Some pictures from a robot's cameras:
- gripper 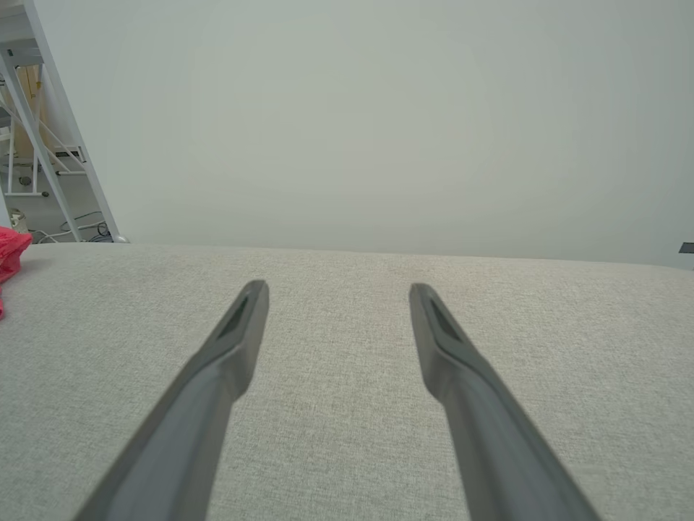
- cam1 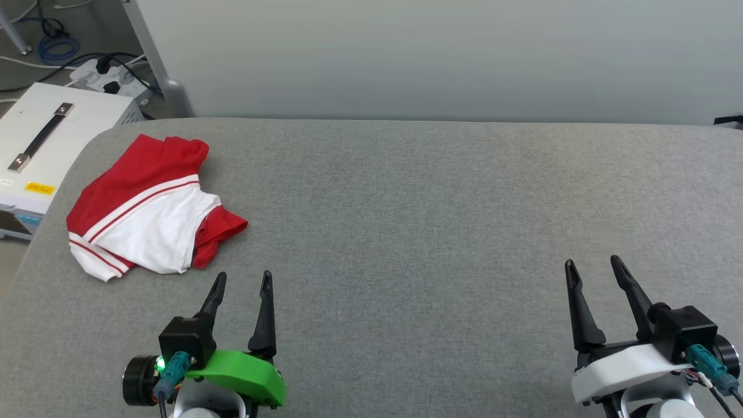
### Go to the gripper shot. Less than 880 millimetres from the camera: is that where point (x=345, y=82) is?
Yep.

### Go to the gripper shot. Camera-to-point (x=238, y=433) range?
About 230 millimetres.

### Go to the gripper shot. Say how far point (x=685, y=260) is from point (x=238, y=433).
About 760 millimetres.

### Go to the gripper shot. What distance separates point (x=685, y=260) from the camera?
About 614 millimetres.

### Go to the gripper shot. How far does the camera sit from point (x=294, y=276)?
About 402 millimetres.

